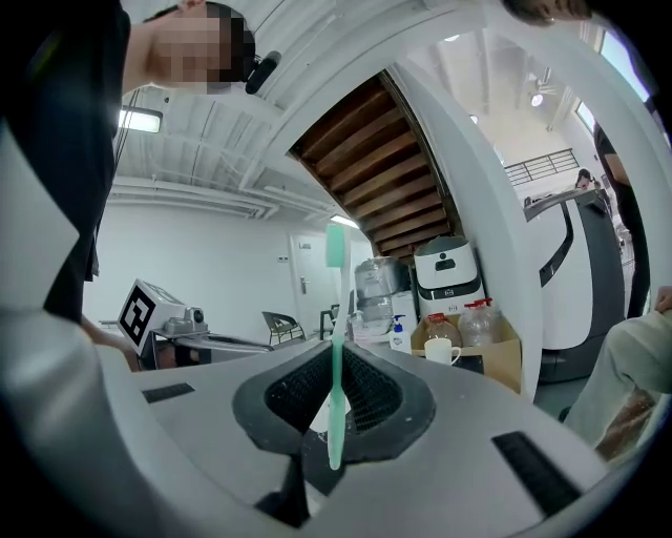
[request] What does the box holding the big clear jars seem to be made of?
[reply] Brown cardboard
[request] dist the toothbrush at pixel (334,346) to the spot at (264,313)?
[reply] About 233 centimeters
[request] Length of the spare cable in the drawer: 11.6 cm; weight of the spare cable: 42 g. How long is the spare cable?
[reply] The spare cable is 11.6 cm long.
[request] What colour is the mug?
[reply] The mug is white.
[request] camera to the spot at (264,313) distance pls
[reply] About 210 centimeters
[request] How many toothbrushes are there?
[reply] There is one toothbrush.
